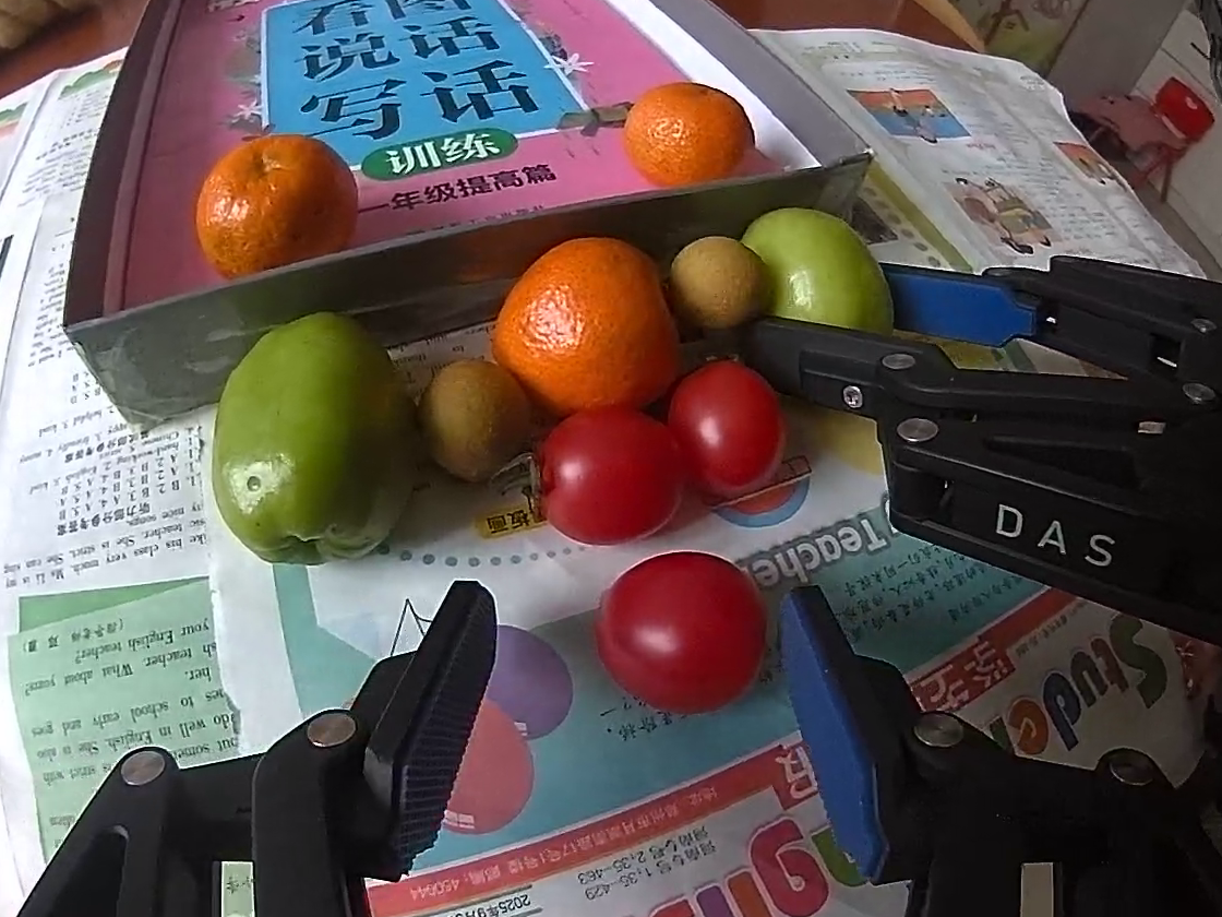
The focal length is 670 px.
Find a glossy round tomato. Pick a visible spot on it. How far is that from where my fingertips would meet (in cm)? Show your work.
Where the fingertips would meet: at (642, 600), depth ≈ 13.1 cm
Glossy round tomato: at (680, 631), depth ≈ 11.5 cm
Forward = object depth - fingertip depth = 11.5 - 13.1 = -1.6 cm
Right of the fingertips ≈ 0.7 cm
Down from the fingertips ≈ 0.2 cm
Total distance = sqrt(forward^2 + right^2 + down^2) = sqrt((-1.6)^2 + 0.7^2 + 0.2^2) = 1.8 cm
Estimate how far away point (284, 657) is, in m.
0.120
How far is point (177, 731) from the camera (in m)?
0.105
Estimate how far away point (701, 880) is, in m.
0.110
